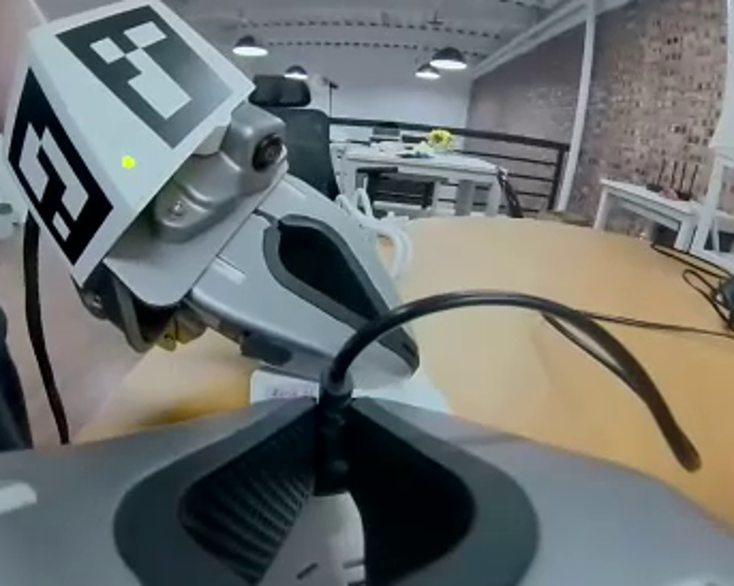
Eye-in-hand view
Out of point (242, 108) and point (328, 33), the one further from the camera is point (328, 33).
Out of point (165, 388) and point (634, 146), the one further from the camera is point (634, 146).
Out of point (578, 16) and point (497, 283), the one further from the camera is point (578, 16).
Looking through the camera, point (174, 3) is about 2.59 m away.
